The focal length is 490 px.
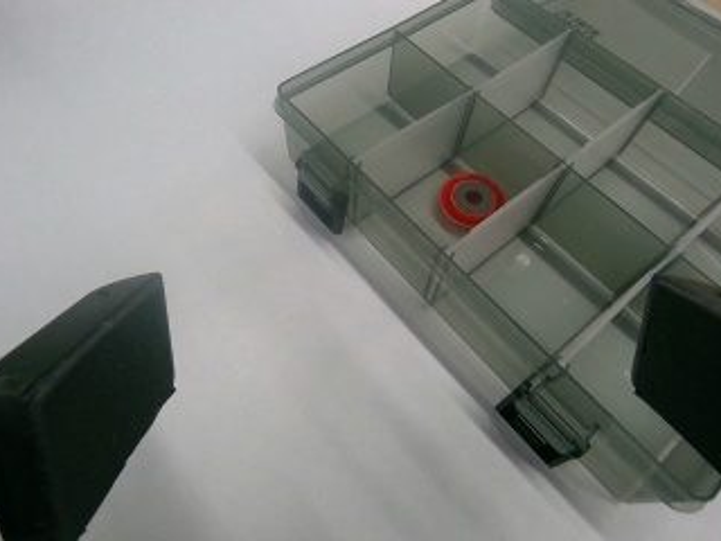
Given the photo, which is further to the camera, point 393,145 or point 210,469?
point 393,145

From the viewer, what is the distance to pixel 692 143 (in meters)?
0.208

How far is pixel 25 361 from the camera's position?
0.203 feet

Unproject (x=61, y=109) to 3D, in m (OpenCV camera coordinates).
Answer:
(-0.147, -0.080, 0.238)

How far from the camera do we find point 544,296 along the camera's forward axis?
20.2 centimetres

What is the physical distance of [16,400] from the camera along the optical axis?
56mm

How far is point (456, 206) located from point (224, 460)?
0.135 metres

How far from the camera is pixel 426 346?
0.622ft

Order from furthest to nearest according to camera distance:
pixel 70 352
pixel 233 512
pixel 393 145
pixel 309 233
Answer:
pixel 309 233
pixel 393 145
pixel 233 512
pixel 70 352

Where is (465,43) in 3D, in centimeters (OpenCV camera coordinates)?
(5.7, -12.3, 26.5)

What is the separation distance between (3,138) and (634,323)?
11.53 inches

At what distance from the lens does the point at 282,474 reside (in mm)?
166

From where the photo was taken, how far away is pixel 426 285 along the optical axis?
18.4cm

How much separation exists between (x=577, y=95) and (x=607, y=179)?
2.18 inches

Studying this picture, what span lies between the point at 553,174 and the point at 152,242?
16.3 centimetres

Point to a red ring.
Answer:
(474, 199)

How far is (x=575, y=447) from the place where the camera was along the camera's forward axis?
147 millimetres

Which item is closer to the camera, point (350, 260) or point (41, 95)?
point (350, 260)
